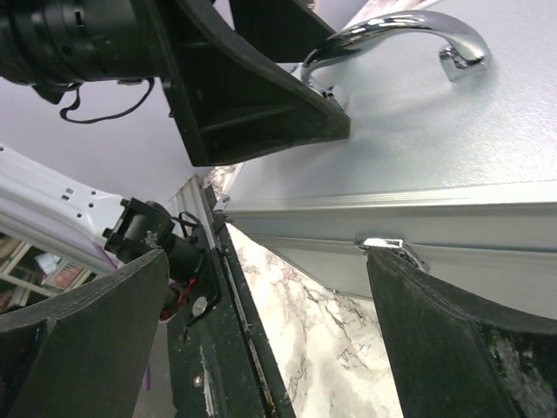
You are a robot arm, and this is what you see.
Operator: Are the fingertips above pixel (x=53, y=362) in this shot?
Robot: yes
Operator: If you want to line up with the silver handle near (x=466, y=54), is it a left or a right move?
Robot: right
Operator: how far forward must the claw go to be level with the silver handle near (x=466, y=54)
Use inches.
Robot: about 2.7in
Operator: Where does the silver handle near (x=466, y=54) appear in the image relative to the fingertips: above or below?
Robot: above
